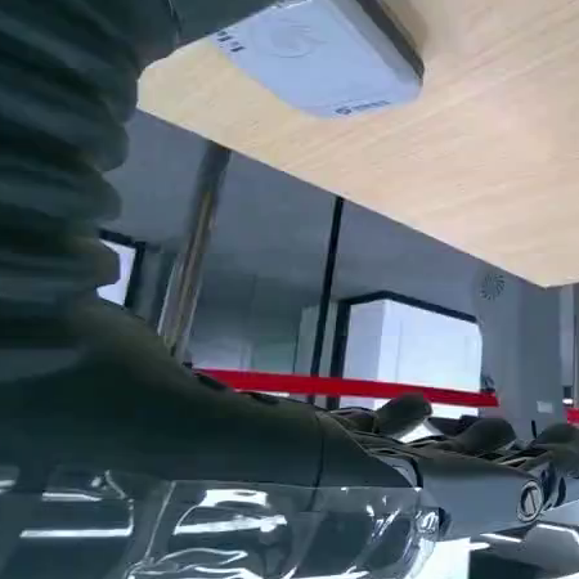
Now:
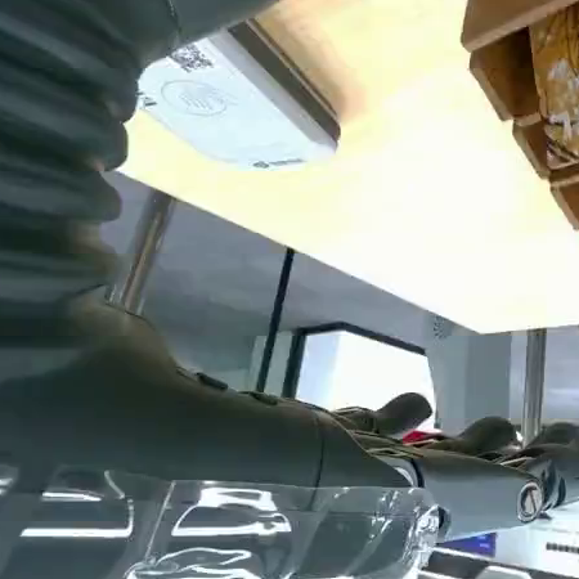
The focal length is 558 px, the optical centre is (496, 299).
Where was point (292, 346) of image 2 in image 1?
[337, 318]
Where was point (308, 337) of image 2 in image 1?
[352, 308]
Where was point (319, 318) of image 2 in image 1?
[363, 288]
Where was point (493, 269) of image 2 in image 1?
[565, 216]
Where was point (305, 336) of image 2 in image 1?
[349, 307]
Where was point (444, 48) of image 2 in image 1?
out of view
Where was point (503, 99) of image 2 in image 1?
out of view
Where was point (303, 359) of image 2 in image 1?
[348, 331]
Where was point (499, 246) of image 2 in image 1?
[575, 190]
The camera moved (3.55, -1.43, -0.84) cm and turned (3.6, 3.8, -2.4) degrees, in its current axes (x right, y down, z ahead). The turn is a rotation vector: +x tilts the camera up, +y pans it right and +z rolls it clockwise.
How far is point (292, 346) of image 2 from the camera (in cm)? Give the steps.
Match in image 1: (337, 318)
Lens distortion: small
Without the rotation = (337, 318) rotated by (-3.6, -3.8, 2.4) degrees = (294, 346)
Disparity in x = 294 - 292 = 2 px, too small to triangulate
Depth by eye ≈ 394.9 cm
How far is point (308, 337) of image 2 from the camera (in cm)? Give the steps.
Match in image 1: (352, 308)
Lens distortion: small
Without the rotation = (352, 308) rotated by (-3.6, -3.8, 2.4) degrees = (310, 337)
Disparity in x = 310 - 308 = 2 px, too small to triangulate
Depth by eye ≈ 387.1 cm
